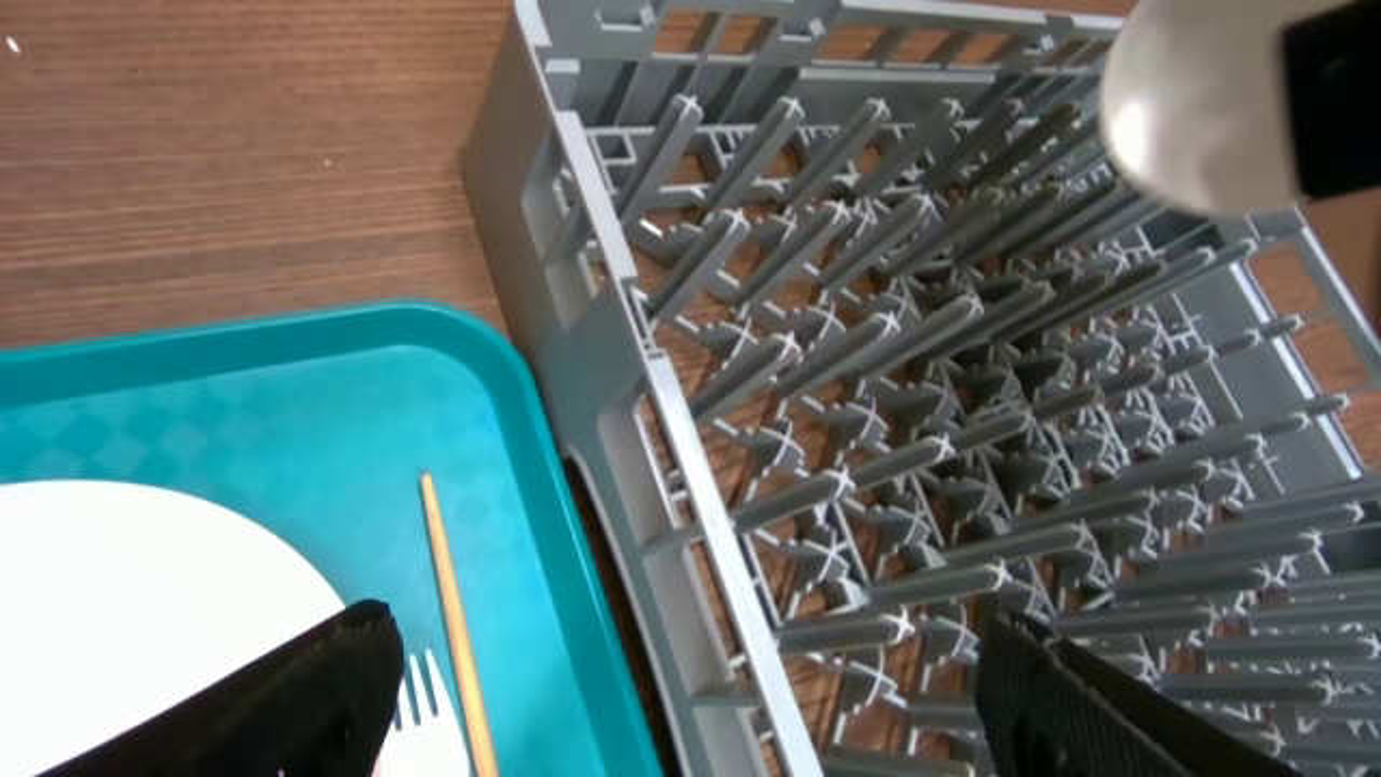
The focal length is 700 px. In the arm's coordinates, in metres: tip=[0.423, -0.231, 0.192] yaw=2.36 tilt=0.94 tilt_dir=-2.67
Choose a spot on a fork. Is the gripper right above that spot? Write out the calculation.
Fork: at (424, 743)
Going straight down, the gripper lands at: (480, 677)
Offset right in the picture ~ -0.016 m
Offset up in the picture ~ -0.021 m
Picture right, in the arm's axes = (cos(yaw), sin(yaw)) = (cos(2.36), sin(2.36)) = (-0.710, 0.704)
Picture up, in the arm's axes = (-sin(yaw), cos(yaw)) = (-0.704, -0.710)
Move = offset right * picture right + offset up * picture up = -0.016 * (-0.710, 0.704) + (-0.021) * (-0.704, -0.710) = (0.026, 0.004) m
Target = tip + move = (0.423, -0.231) + (0.026, 0.004) = (0.449, -0.227) m
Length of the move = sqrt(0.026**2 + 0.004**2) = 0.026 m
Lined up (within 0.02 m)? 0.026 >= 0.02, so no
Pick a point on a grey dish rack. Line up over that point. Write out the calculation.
Grey dish rack: at (937, 402)
Going straight down, the gripper lands at: (480, 677)
Offset right in the picture ~ 0.208 m
Offset up in the picture ~ 0.134 m
Picture right, in the arm's axes = (cos(yaw), sin(yaw)) = (cos(2.36), sin(2.36)) = (-0.710, 0.704)
Picture up, in the arm's axes = (-sin(yaw), cos(yaw)) = (-0.704, -0.710)
Move = offset right * picture right + offset up * picture up = 0.208 * (-0.710, 0.704) + 0.134 * (-0.704, -0.710) = (-0.242, 0.051) m
Target = tip + move = (0.423, -0.231) + (-0.242, 0.051) = (0.181, -0.180) m
Length of the move = sqrt((-0.242)**2 + 0.051**2) = 0.247 m
Lined up before moving (within 0.02 m)? 0.247 >= 0.02, so no
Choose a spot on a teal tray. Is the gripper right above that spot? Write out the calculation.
Teal tray: at (285, 417)
Going straight down, the gripper lands at: (480, 677)
Offset right in the picture ~ -0.082 m
Offset up in the picture ~ 0.089 m
Picture right, in the arm's axes = (cos(yaw), sin(yaw)) = (cos(2.36), sin(2.36)) = (-0.710, 0.704)
Picture up, in the arm's axes = (-sin(yaw), cos(yaw)) = (-0.704, -0.710)
Move = offset right * picture right + offset up * picture up = -0.082 * (-0.710, 0.704) + 0.089 * (-0.704, -0.710) = (-0.004, -0.121) m
Target = tip + move = (0.423, -0.231) + (-0.004, -0.121) = (0.419, -0.352) m
Length of the move = sqrt((-0.004)**2 + (-0.121)**2) = 0.121 m
Lined up (within 0.02 m)? 0.121 >= 0.02, so no
